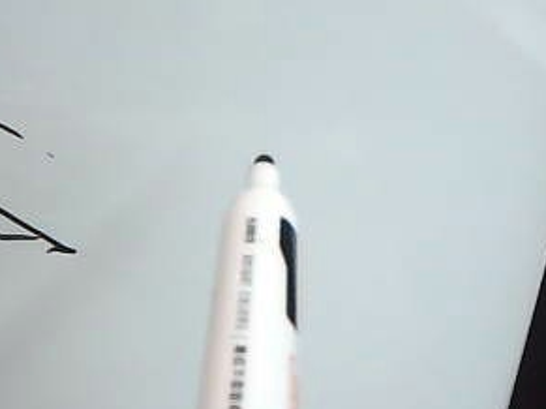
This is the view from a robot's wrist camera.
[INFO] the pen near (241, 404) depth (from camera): 11.6 cm
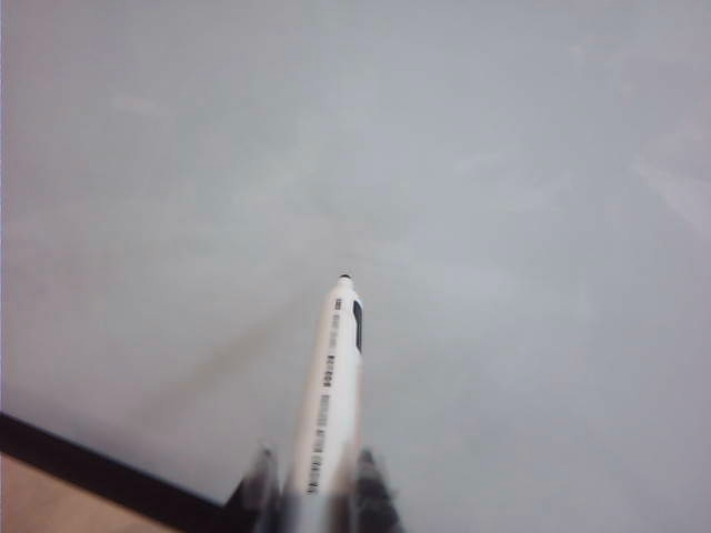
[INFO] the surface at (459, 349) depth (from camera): 33.7 cm
